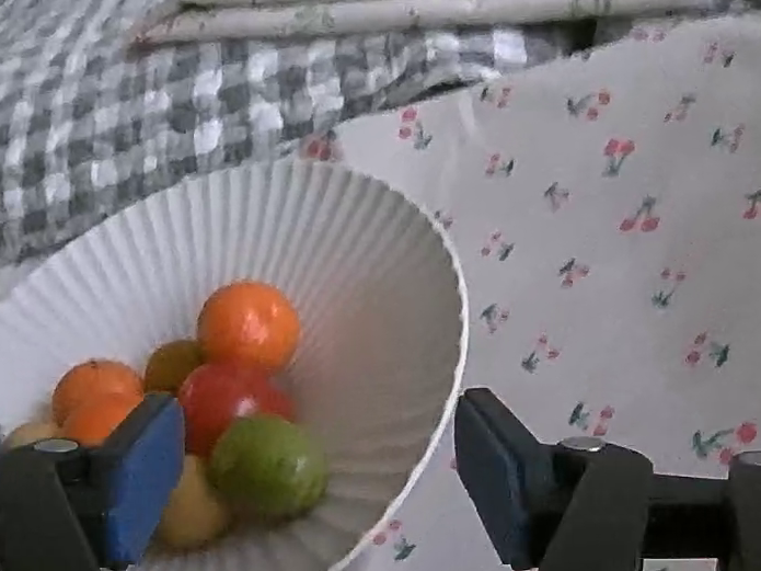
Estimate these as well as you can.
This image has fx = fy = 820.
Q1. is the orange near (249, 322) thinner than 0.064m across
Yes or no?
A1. Yes

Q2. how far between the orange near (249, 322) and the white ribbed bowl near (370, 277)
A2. 0.044m

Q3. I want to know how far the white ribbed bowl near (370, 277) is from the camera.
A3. 0.276m

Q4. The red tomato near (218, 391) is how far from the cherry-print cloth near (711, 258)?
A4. 0.163m

